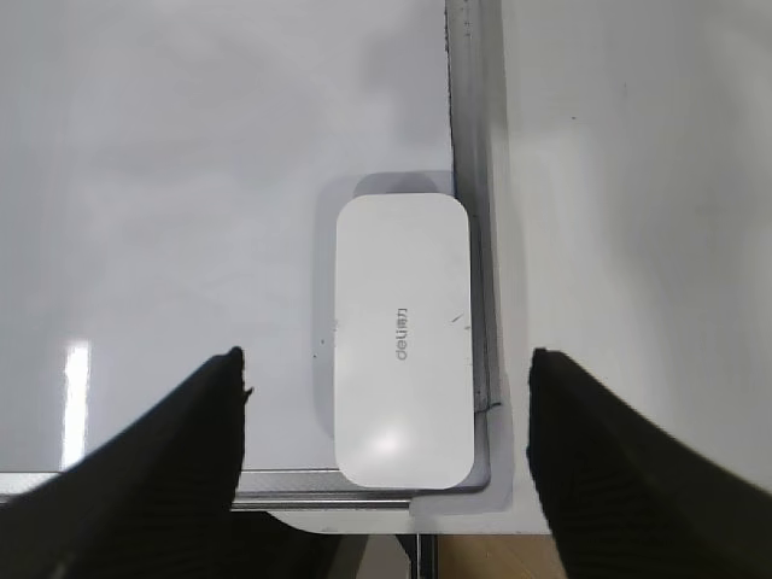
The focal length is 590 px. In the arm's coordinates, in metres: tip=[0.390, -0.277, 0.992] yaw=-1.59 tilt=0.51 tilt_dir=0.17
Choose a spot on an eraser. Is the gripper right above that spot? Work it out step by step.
Eraser: at (401, 341)
Going straight down, the gripper lands at: (409, 346)
Offset right in the picture ≈ -0.004 m
Offset up in the picture ≈ 0.002 m
Picture right, in the arm's axes = (cos(yaw), sin(yaw)) = (cos(-1.59), sin(-1.59)) = (-0.019, -1.000)
Picture up, in the arm's axes = (-sin(yaw), cos(yaw)) = (1.000, -0.019)
Move = offset right · picture right + offset up · picture up = -0.004 · (-0.019, -1.000) + 0.002 · (1.000, -0.019) = (0.002, 0.004) m
Target = tip + move = (0.390, -0.277) + (0.002, 0.004) = (0.392, -0.273) m
Length of the move = √(0.002² + 0.004²) = 0.004 m
Lined up (within 0.02 m)? 0.004 < 0.02, so yes
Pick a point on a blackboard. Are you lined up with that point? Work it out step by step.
Blackboard: at (404, 265)
Going straight down, the gripper lands at: (409, 346)
Offset right in the picture ≈ -0.002 m
Offset up in the picture ≈ 0.036 m
Picture right, in the arm's axes = (cos(yaw), sin(yaw)) = (cos(-1.59), sin(-1.59)) = (-0.019, -1.000)
Picture up, in the arm's axes = (-sin(yaw), cos(yaw)) = (1.000, -0.019)
Move = offset right · picture right + offset up · picture up = -0.002 · (-0.019, -1.000) + 0.036 · (1.000, -0.019) = (0.036, 0.001) m
Target = tip + move = (0.390, -0.277) + (0.036, 0.001) = (0.426, -0.276) m
Length of the move = √(0.036² + 0.001²) = 0.036 m
Lined up (within 0.02 m)? 0.036 ≥ 0.02, so no
